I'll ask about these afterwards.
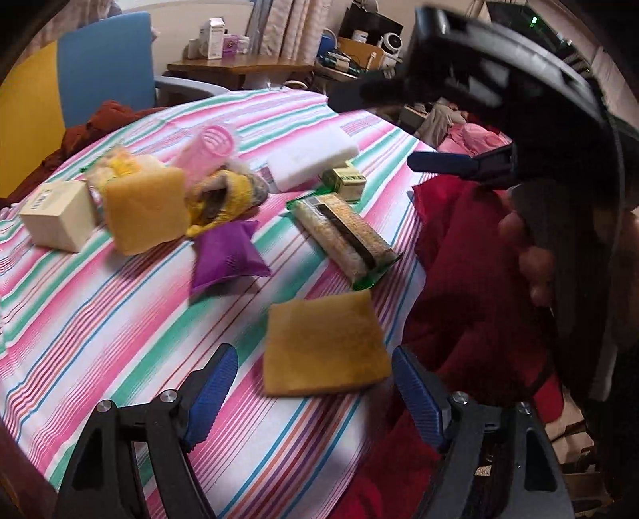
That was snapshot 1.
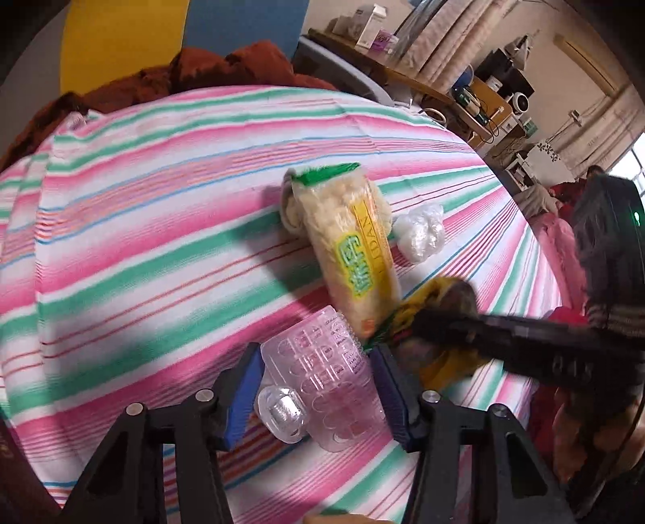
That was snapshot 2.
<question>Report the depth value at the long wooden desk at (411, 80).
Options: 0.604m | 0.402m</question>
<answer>0.604m</answer>
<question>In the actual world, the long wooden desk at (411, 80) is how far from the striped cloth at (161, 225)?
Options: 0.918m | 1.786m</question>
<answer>0.918m</answer>
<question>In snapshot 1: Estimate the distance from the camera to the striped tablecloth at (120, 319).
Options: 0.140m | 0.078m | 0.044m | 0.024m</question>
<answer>0.140m</answer>
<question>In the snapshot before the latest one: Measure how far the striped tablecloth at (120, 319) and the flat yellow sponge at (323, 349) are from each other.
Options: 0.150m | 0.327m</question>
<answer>0.150m</answer>
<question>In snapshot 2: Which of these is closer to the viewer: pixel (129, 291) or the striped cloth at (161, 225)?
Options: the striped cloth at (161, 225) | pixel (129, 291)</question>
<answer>pixel (129, 291)</answer>
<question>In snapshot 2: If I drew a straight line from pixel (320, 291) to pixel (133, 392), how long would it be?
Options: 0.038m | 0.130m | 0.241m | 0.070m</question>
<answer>0.130m</answer>
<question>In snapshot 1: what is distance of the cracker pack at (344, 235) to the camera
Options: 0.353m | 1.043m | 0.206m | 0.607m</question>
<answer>0.206m</answer>
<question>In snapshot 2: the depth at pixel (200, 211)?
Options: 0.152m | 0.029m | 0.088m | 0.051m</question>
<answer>0.152m</answer>
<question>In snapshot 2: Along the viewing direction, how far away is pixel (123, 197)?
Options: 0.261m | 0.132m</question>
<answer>0.132m</answer>
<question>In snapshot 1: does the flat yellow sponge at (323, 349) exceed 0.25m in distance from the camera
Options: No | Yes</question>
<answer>No</answer>
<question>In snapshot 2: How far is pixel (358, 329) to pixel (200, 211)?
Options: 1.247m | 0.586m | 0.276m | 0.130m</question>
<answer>0.130m</answer>
